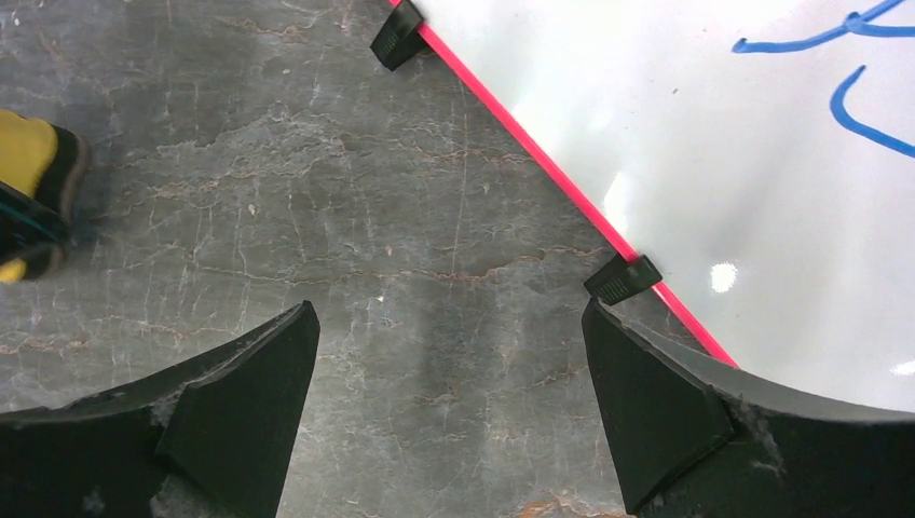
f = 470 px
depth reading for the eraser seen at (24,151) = 19.5 cm
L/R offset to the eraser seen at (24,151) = left 18.0 cm
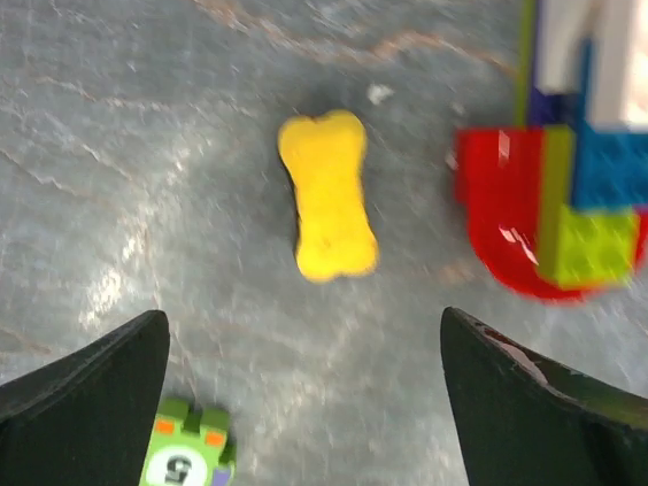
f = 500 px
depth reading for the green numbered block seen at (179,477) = 24.5 cm
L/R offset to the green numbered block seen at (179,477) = left 6.2 cm
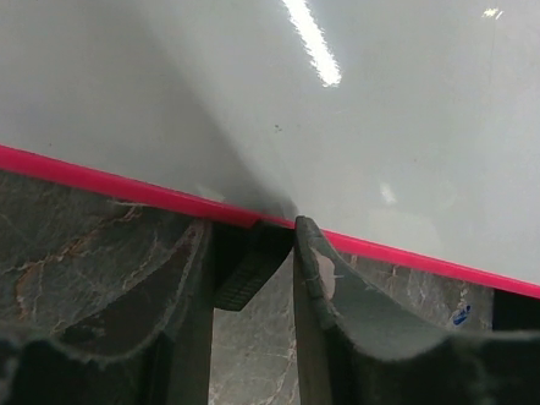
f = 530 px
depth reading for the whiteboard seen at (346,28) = 15.5 cm
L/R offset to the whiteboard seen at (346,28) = right 2.7 cm
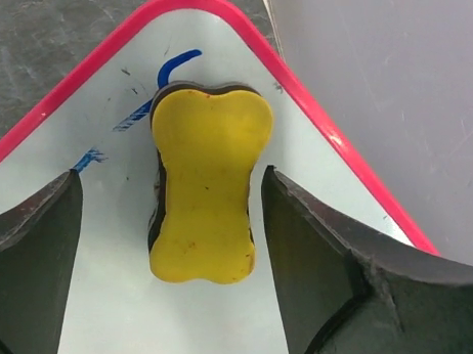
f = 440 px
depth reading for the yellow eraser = 14.1 cm
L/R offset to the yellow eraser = right 1.1 cm
